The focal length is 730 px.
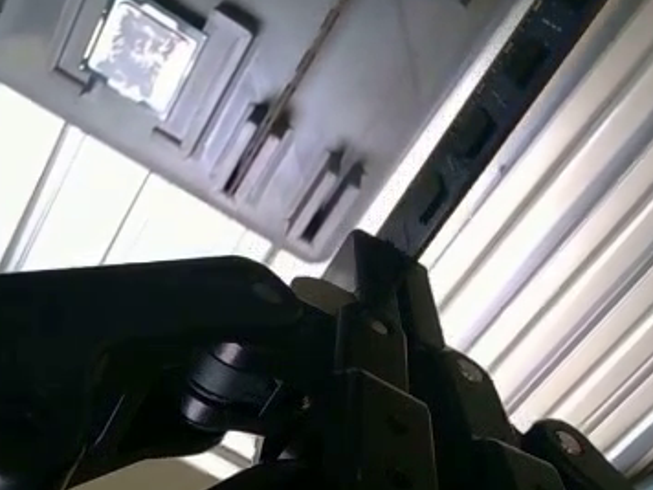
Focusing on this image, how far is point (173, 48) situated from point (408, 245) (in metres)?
0.161

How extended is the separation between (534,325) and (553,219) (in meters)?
0.053

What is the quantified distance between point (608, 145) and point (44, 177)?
24.0 centimetres

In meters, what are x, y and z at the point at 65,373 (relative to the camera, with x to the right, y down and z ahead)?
(-0.029, 0.014, 0.079)

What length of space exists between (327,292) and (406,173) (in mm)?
181

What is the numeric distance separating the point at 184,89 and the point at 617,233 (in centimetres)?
19.1

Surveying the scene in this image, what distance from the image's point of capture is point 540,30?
144 millimetres

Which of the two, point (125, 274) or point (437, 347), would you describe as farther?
point (437, 347)

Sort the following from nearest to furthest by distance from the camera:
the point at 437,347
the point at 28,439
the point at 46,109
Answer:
the point at 28,439, the point at 437,347, the point at 46,109

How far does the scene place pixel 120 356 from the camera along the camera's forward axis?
88 mm

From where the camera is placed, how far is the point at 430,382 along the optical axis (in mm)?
118

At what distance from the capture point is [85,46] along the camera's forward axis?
28.2cm

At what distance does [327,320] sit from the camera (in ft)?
0.390

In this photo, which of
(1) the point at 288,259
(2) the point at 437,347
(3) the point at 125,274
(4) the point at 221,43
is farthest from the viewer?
(1) the point at 288,259

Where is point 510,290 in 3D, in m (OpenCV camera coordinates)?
(0.084, 0.021, 0.328)

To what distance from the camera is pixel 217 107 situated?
29.2cm

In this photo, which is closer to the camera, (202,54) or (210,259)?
(210,259)

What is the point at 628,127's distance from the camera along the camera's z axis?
29.5 cm

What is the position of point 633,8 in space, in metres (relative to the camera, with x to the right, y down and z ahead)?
(0.117, -0.090, 0.279)

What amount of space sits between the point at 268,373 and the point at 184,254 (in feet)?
0.768

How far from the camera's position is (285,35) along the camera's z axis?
0.931 ft

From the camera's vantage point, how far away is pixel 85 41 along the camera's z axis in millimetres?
281

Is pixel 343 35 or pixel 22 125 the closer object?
pixel 343 35
